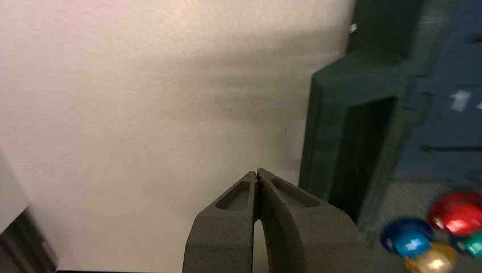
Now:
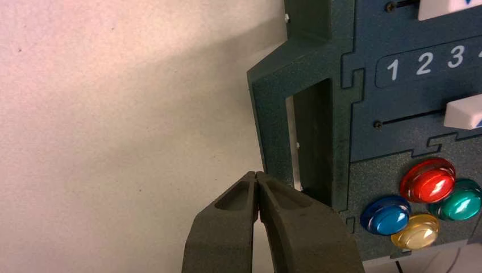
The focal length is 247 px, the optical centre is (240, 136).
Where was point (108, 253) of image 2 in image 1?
[208, 186]
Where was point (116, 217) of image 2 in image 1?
[247, 149]
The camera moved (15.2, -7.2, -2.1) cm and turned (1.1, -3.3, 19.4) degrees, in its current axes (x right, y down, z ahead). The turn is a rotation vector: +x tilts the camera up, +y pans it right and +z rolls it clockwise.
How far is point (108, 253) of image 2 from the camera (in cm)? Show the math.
In image 1: (208, 186)
Lens distortion: small
Corrected for the turn = (208, 186) rotated by (-1.1, 3.3, -19.4) degrees = (241, 196)
Disparity in x = 241 - 108 = 133 px
Pixels from centre = 241 - 240 = 1 px
Depth = (focal length * move right - pixels from centre * move ahead) / disparity = (247 * 15.2 - 1 * (-2.1)) / 133 = (3754.4 - (-2.1)) / 133 = 3756.5 / 133 = 28.2 cm
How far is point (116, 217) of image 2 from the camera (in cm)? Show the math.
In image 1: (247, 149)
Lens distortion: small
Corrected for the turn = (247, 149) rotated by (-1.1, 3.3, -19.4) degrees = (266, 148)
Disparity in x = 266 - 116 = 150 px
Pixels from centre = 266 - 240 = 26 px
Depth = (focal length * move right - pixels from centre * move ahead) / disparity = (247 * 15.2 - 26 * (-2.1)) / 150 = (3754.4 - (-54.6)) / 150 = 3809 / 150 = 25.4 cm
